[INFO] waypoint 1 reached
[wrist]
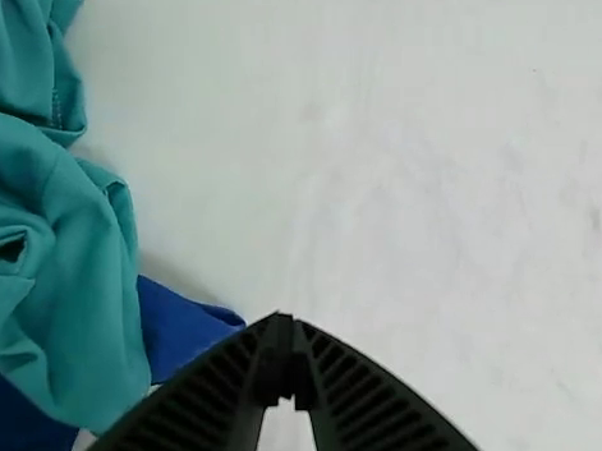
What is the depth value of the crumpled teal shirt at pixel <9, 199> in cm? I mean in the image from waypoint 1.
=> About 19.7 cm
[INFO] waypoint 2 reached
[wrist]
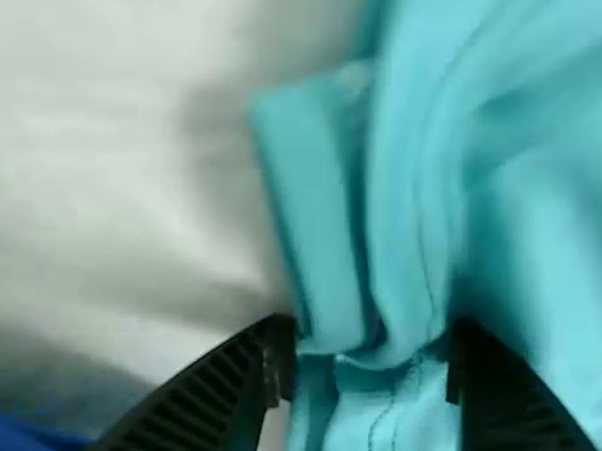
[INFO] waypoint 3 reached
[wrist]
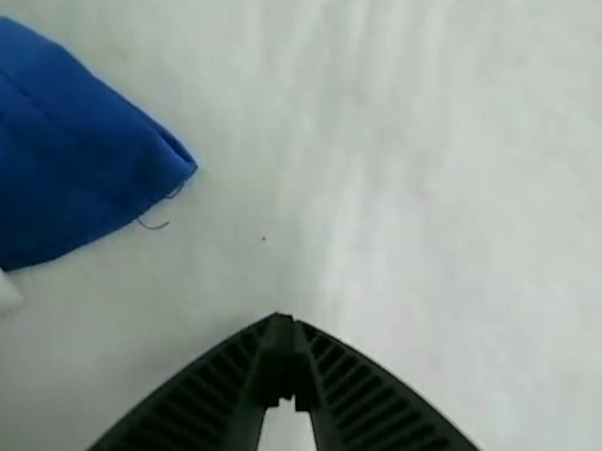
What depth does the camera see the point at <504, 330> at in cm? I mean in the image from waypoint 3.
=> About 12.8 cm
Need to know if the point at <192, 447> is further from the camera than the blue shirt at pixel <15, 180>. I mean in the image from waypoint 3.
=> No
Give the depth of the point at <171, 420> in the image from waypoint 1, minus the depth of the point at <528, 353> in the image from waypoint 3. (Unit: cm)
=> -3.1 cm
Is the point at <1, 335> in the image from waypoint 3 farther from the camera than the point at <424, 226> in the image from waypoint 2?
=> Yes
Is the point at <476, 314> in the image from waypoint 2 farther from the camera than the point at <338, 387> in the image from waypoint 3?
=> Yes
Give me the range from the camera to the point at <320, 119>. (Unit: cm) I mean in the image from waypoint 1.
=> About 22.7 cm
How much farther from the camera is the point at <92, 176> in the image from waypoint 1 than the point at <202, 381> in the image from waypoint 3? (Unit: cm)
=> 12.1 cm
